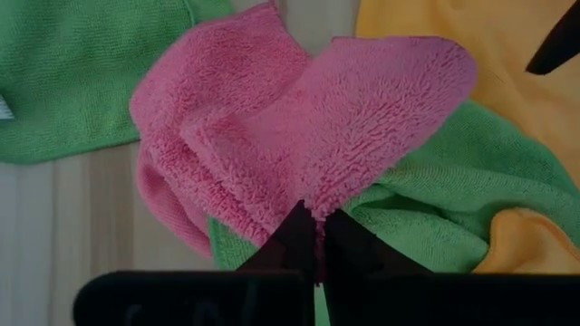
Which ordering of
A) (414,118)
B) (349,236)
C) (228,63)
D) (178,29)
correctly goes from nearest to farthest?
(349,236) → (414,118) → (228,63) → (178,29)

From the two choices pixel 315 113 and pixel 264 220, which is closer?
pixel 264 220

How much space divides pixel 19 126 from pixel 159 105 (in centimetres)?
10.7

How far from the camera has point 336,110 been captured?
5.20 inches

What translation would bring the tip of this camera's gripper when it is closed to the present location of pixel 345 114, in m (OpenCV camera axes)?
(0.013, -0.041, 0.016)

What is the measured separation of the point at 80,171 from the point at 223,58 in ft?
0.40

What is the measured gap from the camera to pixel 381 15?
0.790 ft

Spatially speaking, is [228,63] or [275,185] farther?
[228,63]

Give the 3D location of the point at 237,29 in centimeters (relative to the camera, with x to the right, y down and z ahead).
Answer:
(-3.7, -9.3, 19.9)

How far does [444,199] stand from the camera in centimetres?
21.2

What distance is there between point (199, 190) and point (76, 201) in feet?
0.39

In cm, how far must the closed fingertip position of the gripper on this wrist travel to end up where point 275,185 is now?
2.4

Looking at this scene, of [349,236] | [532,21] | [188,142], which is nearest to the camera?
[349,236]

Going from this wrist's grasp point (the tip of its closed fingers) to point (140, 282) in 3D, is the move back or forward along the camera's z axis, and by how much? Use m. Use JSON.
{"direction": "back", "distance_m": 0.076}

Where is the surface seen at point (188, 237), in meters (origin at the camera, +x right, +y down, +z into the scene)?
(-0.064, 0.044, 0.180)

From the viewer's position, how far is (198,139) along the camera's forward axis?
13.3cm

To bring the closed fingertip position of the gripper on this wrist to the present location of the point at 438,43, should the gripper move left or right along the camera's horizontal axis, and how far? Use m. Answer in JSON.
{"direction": "right", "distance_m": 0.055}

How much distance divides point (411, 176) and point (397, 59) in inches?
3.72

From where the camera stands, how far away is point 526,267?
208mm

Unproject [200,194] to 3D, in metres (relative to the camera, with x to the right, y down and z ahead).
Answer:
(-0.042, 0.013, 0.134)

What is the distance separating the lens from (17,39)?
0.590 ft

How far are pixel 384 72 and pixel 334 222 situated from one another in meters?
0.08

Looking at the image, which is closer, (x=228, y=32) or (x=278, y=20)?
(x=228, y=32)

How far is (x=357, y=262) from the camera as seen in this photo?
0.06 metres

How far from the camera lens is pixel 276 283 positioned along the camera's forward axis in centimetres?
3.4

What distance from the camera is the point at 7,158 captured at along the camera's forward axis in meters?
0.19
